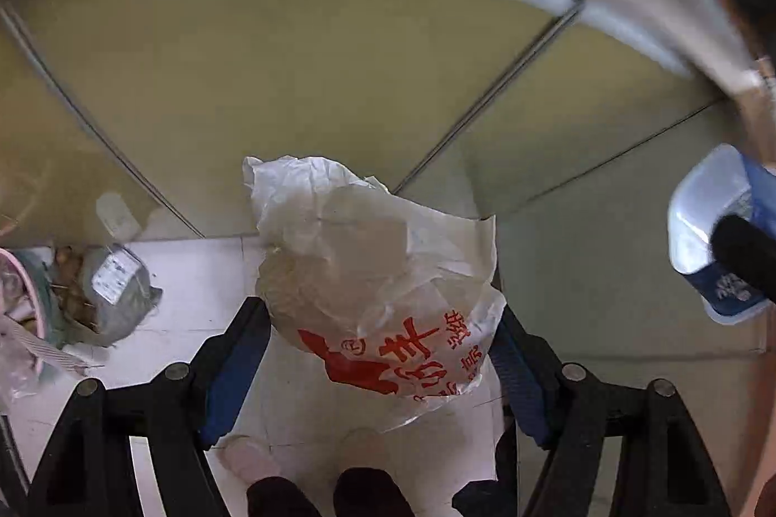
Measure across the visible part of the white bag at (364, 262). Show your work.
True span ≈ 5.8 cm
Edges: (326, 369), (389, 192)
Span in pixels = √((389 - 326)² + (369 - 192)²) = 188 px
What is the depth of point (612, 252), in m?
0.48
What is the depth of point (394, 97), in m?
0.27
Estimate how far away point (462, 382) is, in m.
0.09
